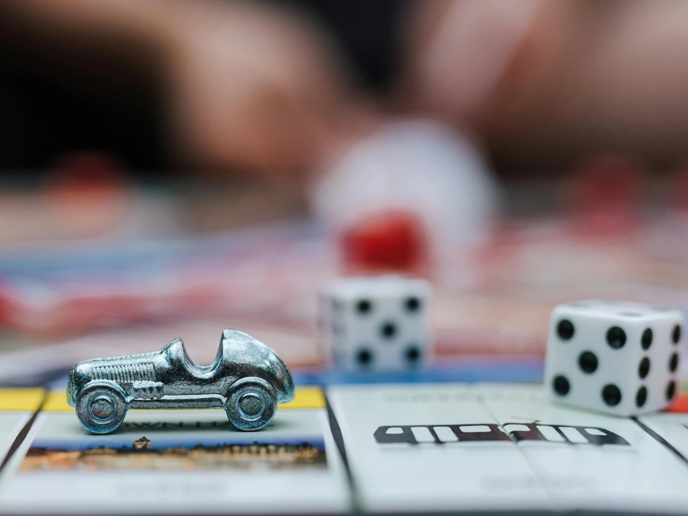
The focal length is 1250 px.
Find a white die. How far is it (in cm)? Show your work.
Position in the image: (614, 356)
Opposite edges: (546, 352), (679, 359)
Size in pixels = √((679 − 546)² + (359 − 352)²) = 133 px
Real size ≈ 1.9 cm
Distance = focal length × real size ÷ size in pixels = 1250 × 1.9 ÷ 133 = 17.9 cm
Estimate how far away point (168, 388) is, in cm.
17.0
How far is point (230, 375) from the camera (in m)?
0.170
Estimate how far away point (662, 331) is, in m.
0.179
